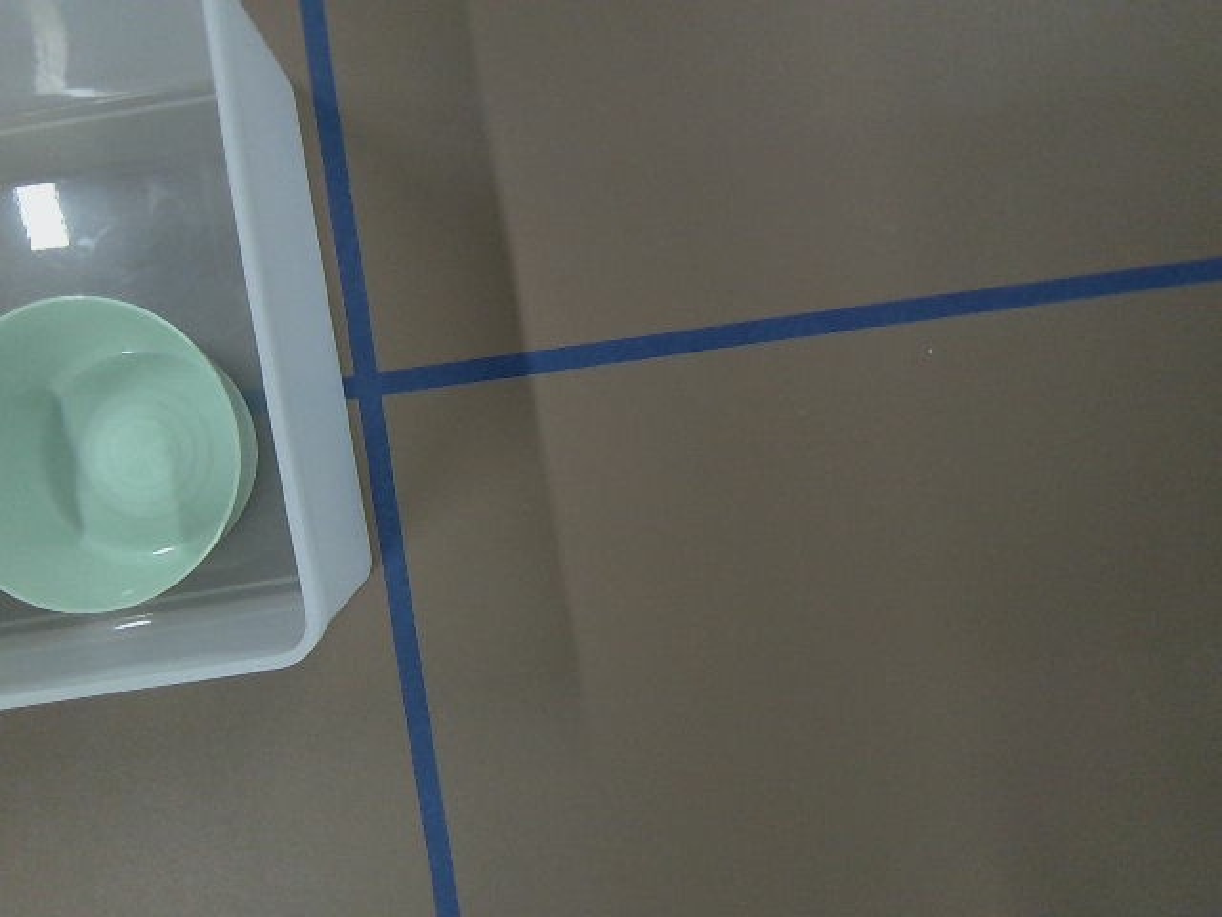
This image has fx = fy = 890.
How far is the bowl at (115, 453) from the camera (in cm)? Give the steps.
Actual size ≈ 12.1 cm
Edges: (128, 304), (128, 606)
Apparent size = 606 - 304 = 302 px
Distance = focal length × actual size / apparent size = 890 × 12.1 / 302 = 35.7 cm
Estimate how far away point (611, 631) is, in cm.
38.1
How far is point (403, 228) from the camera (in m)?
0.376
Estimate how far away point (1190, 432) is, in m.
0.380
